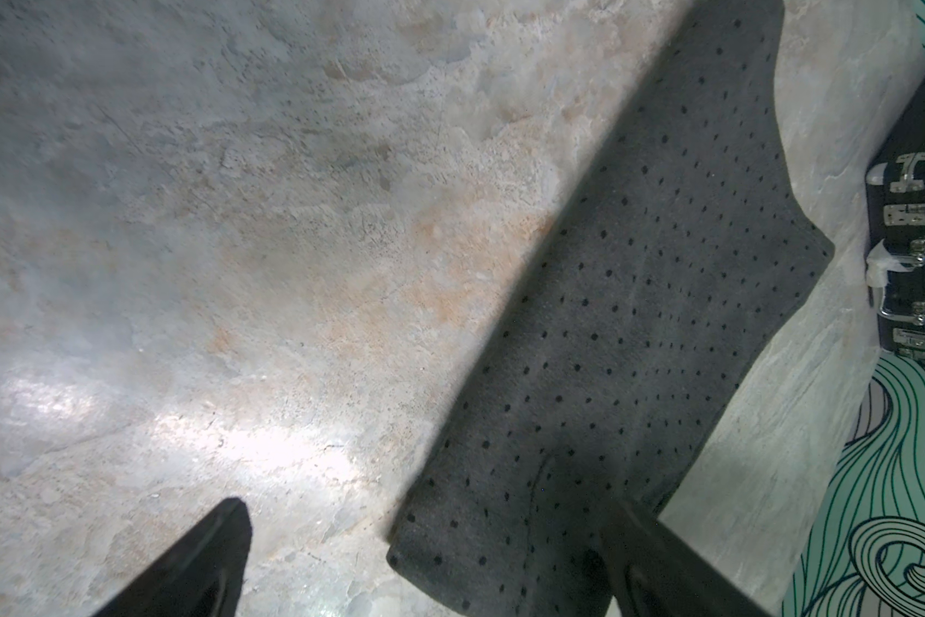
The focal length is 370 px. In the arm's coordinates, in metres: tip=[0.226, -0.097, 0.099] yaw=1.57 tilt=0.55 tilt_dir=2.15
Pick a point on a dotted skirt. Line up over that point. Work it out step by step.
Dotted skirt: pixel (645, 319)
Where the gripper would land: (341, 379)
Error right in the picture: about 0.197 m
Error up in the picture: about 0.009 m
Picture right, in the arm's axes = (cos(yaw), sin(yaw)) = (cos(1.57), sin(1.57)) = (0.001, 1.000)
Picture up, in the arm's axes = (-sin(yaw), cos(yaw)) = (-1.000, 0.001)
Move = error right * picture right + error up * picture up = 0.197 * (0.001, 1.000) + 0.009 * (-1.000, 0.001) = (-0.009, 0.197) m
New position = tip + move = (0.226, -0.097) + (-0.009, 0.197) = (0.217, 0.100) m
Distance to move = sqrt((-0.009)^2 + 0.197^2) = 0.197 m
Lined up already (within 0.02 m)? 0.197 >= 0.02, so no
